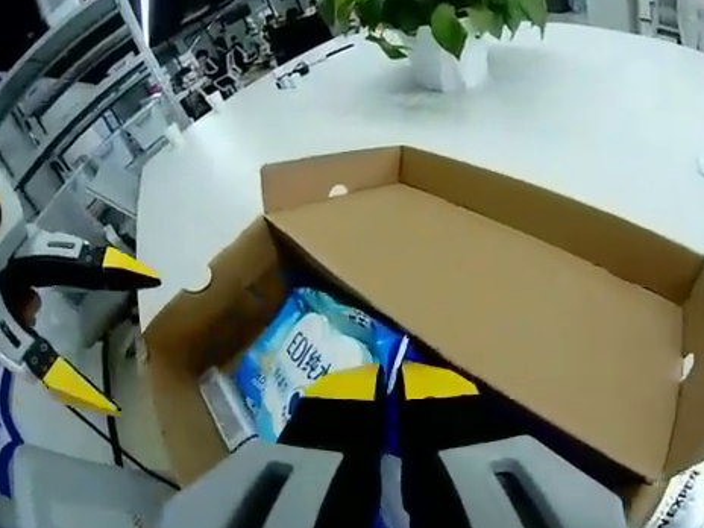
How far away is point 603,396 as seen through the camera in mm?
92

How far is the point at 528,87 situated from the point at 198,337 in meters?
0.55

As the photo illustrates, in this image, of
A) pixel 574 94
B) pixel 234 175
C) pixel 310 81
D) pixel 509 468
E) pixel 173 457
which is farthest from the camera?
pixel 310 81

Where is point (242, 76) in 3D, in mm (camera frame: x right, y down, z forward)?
(-2048, -3197, 4707)

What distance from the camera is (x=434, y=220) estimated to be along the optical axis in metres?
0.24

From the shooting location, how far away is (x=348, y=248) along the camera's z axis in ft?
0.67

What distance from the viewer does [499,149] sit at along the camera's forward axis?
1.068 feet

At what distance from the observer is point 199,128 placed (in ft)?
3.62

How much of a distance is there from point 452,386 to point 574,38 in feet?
2.71

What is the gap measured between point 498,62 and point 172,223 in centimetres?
72.1

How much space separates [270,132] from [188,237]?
31.4 centimetres

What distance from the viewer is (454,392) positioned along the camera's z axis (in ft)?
0.28

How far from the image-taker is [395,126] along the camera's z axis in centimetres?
45.1

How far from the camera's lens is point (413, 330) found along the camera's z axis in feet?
0.46

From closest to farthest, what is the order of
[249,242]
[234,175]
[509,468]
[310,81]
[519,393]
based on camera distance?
[509,468], [519,393], [249,242], [234,175], [310,81]

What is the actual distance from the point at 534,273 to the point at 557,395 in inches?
3.81

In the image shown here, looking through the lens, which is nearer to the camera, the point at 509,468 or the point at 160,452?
the point at 509,468

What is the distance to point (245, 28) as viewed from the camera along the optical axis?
4.59 metres

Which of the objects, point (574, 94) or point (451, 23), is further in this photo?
point (574, 94)

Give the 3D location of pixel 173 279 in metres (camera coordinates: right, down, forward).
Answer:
(-0.266, 0.031, 0.425)

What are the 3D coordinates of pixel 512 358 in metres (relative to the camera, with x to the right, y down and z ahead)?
(0.065, 0.042, 0.119)

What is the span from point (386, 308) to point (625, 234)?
17.2 centimetres
